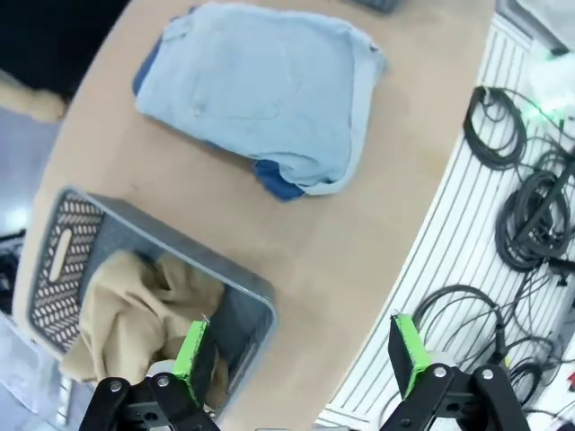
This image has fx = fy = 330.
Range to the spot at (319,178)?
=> It's roughly 38.1 centimeters from the lens.
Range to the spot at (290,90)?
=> It's roughly 37.1 centimeters from the lens.
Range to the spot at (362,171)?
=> It's roughly 45.0 centimeters from the lens.
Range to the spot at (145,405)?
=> It's roughly 8.2 centimeters from the lens.
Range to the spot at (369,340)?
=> It's roughly 60.5 centimeters from the lens.
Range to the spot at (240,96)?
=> It's roughly 36.8 centimeters from the lens.
